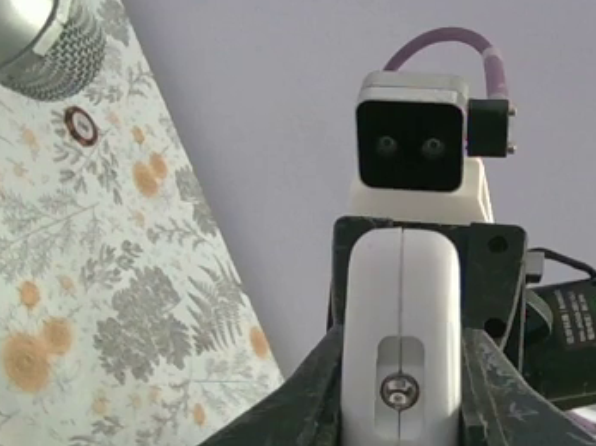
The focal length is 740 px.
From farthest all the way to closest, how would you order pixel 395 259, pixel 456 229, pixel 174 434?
pixel 174 434 → pixel 456 229 → pixel 395 259

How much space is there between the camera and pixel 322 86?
0.878 metres

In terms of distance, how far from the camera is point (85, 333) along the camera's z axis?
64.7 cm

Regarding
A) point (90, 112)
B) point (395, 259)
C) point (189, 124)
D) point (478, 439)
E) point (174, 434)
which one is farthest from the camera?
point (189, 124)

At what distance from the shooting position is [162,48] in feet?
3.065

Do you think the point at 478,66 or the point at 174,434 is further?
the point at 478,66

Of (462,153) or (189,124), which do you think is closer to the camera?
(462,153)

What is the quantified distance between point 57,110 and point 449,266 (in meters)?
0.672

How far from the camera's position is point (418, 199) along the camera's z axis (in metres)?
0.293

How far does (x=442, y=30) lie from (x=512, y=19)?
99mm

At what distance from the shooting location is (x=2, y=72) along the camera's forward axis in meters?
0.273

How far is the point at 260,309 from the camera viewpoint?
954 millimetres

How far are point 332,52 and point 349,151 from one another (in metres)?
0.116

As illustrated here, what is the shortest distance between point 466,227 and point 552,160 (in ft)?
1.957

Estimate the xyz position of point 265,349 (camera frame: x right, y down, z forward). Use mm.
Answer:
(-35, 154, 916)

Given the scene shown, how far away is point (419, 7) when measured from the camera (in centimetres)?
82.6

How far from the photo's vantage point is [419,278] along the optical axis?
0.108 m

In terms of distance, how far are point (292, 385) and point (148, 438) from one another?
1.972ft

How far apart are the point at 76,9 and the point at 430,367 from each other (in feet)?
0.731

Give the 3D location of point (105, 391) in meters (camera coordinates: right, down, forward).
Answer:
(-0.155, 0.141, 0.643)

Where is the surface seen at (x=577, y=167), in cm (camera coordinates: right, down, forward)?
(31.7, -6.4, 80.0)

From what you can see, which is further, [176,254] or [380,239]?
[176,254]

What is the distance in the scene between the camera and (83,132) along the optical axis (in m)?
0.750
